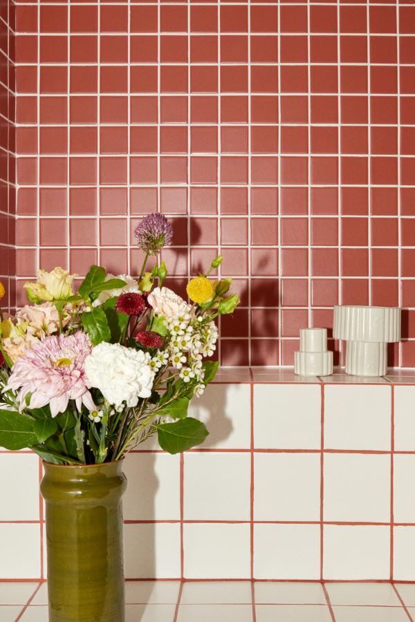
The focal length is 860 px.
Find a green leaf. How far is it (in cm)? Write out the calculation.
Pixel: (181, 435)
Endpoints: (158, 439), (207, 430)
Span in the image = sqrt((207 - 158)^2 + (439 - 430)^2) = 50 px
True span: about 5.9 cm
Depth = focal length * true span / span in the image = 860 * 5.9 / 50 = 101.5 cm
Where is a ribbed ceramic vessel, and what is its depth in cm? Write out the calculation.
Pixel: (366, 336)
Endpoints: (366, 307), (367, 375)
Span in the image = sqrt((367 - 366)^2 + (375 - 307)^2) = 68 px
True span: about 10.3 cm
Depth = focal length * true span / span in the image = 860 * 10.3 / 68 = 130.3 cm
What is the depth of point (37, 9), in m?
1.39
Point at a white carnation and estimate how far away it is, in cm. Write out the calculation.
Pixel: (120, 373)
Endpoints: (89, 355), (151, 392)
Span in the image = sqrt((151 - 89)^2 + (392 - 355)^2) = 72 px
True span: about 7.7 cm
Depth = focal length * true span / span in the image = 860 * 7.7 / 72 = 92.0 cm
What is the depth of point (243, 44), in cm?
139.3
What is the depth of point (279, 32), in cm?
139.2
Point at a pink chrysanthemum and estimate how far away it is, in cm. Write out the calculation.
Pixel: (54, 373)
Endpoints: (19, 401), (90, 344)
Span in the image = sqrt((90 - 19)^2 + (401 - 344)^2) = 91 px
True span: about 9.9 cm
Depth = focal length * true span / span in the image = 860 * 9.9 / 91 = 93.6 cm
